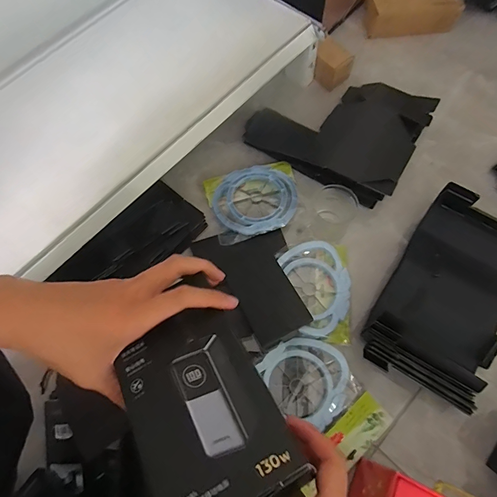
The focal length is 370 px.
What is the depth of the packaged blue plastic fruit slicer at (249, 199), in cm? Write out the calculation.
Edges: (210, 208), (294, 182)
Actual span ~ 17.4 cm
Apparent span = sqrt((294 - 210)**2 + (208 - 182)**2) = 88 px
Distance = focal length * actual span / apparent span = 370 * 17.4 / 88 = 73.2 cm
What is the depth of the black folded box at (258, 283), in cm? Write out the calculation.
Edges: (214, 235), (276, 344)
Actual span ~ 22.2 cm
Apparent span = sqrt((276 - 214)**2 + (344 - 235)**2) = 125 px
Distance = focal length * actual span / apparent span = 370 * 22.2 / 125 = 65.7 cm
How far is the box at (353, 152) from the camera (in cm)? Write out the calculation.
Edges: (252, 115), (394, 190)
Actual span ~ 33.4 cm
Apparent span = sqrt((394 - 252)**2 + (190 - 115)**2) = 161 px
Distance = focal length * actual span / apparent span = 370 * 33.4 / 161 = 76.8 cm
